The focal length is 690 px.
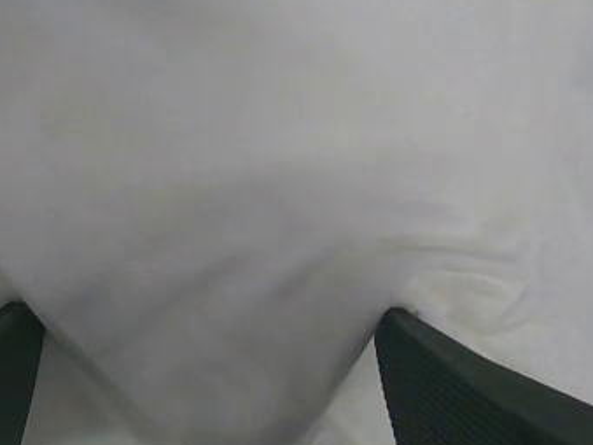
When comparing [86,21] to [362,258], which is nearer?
[86,21]

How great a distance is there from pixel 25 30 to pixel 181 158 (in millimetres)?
41

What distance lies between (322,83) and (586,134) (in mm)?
69

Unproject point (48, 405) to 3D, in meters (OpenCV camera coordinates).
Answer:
(-0.059, 0.043, 0.155)

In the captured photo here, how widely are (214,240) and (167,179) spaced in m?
0.017

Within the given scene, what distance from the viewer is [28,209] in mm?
141

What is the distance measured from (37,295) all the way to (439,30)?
0.352 feet

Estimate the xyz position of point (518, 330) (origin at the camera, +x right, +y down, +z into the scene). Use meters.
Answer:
(0.055, 0.027, 0.179)

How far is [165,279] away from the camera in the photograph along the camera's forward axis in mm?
150

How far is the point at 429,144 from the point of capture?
161 millimetres

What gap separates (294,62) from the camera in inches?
5.92

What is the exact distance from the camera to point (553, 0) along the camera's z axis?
165 millimetres

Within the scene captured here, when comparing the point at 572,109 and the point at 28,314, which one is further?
the point at 572,109

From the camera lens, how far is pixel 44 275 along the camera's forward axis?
14.4 centimetres

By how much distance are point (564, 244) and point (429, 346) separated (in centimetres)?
7.7

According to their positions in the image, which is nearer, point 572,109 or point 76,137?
point 76,137

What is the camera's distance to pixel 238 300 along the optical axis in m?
0.154

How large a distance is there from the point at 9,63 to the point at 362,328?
9.8cm

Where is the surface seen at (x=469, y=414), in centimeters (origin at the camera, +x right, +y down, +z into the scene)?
(2.4, 2.7, 9.9)

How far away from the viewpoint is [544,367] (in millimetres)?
184

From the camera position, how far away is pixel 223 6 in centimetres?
14.4
